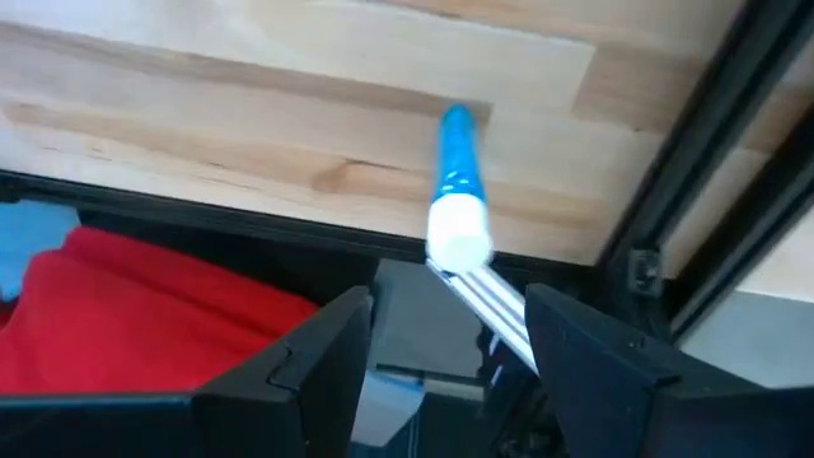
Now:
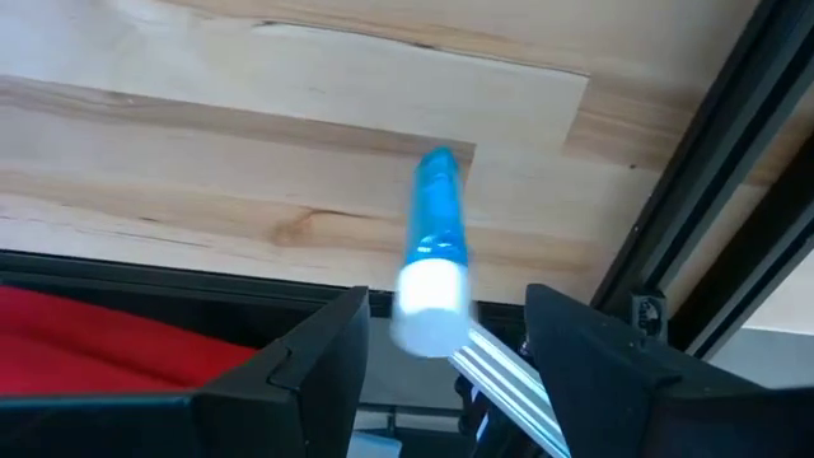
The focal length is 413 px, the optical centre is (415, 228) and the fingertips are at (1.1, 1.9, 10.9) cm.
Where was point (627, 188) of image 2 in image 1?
[632, 150]
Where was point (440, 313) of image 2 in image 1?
[465, 238]
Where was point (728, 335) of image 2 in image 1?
[723, 297]
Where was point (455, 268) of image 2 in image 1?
[477, 202]
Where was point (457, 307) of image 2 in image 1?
[480, 233]
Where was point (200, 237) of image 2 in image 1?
[254, 181]
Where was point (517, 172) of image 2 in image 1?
[531, 132]
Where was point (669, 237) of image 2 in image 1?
[670, 195]
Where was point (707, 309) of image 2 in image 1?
[703, 269]
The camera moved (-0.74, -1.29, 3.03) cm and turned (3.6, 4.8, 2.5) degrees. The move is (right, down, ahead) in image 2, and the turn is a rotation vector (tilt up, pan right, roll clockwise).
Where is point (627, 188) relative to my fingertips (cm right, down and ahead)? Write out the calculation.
Match in image 1: (632, 150)
Lens distortion: small
Corrected for the turn = (632, 150) rotated by (-3.6, -4.8, -2.5) degrees = (585, 171)
Disparity in x = 585 - 627 = -42 px
Pixels from centre = 585 - 415 = 170 px
Depth = (focal length * move right - pixels from centre * move ahead) / disparity = (413 * (-0.74) - 170 * 3.03) / (-42) = (-305.62 - 515.1) / (-42) = -820.72 / (-42) = 19.5 cm
Right of the camera = (x - centre x) * depth / focal length = (627 - 415) * 19.5 / 413 = 10.0 cm
Down from the camera = (y - centre y) * depth / focal length = (188 - 228) * 19.5 / 413 = -1.9 cm
Offset = (right, down, depth) - fingertips = (10.0, -1.9, 19.5) - (1.1, 1.9, 10.9) = (8.9, -3.8, 8.6) cm
Would closing now pinch that exact spot? no
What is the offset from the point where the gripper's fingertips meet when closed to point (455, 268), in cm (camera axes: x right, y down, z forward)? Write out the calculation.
Match in image 1: (477, 202)
Lens distortion: small
Corrected for the turn = (477, 202) rotated by (-3.6, -4.8, -2.5) degrees = (441, 226)
Disparity in y = 226 - 268 = -42 px
Pixels from centre = 226 - 228 = -2 px
Depth = (focal length * move down - pixels from centre * move ahead) / disparity = (413 * (-1.29) - (-2) * 3.03) / (-42) = (-532.77 - (-6.06)) / (-42) = -526.71 / (-42) = 12.5 cm
Right of the camera = (x - centre x) * depth / focal length = (455 - 415) * 12.5 / 413 = 1.2 cm
Down from the camera = (y - centre y) * depth / focal length = (268 - 228) * 12.5 / 413 = 1.2 cm
Offset = (right, down, depth) - fingertips = (1.2, 1.2, 12.5) - (1.1, 1.9, 10.9) = (0.1, -0.7, 1.6) cm
Would closing now pinch that exact spot? no
